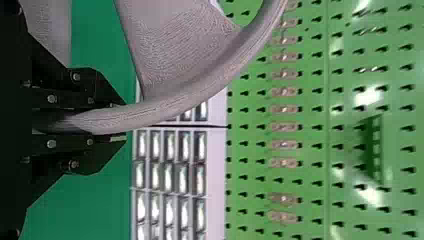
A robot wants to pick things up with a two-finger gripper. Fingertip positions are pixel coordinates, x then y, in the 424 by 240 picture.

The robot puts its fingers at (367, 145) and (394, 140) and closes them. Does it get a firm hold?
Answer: Yes

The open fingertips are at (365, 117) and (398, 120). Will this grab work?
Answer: No

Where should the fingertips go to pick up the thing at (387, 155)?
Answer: [[364, 152], [398, 155]]

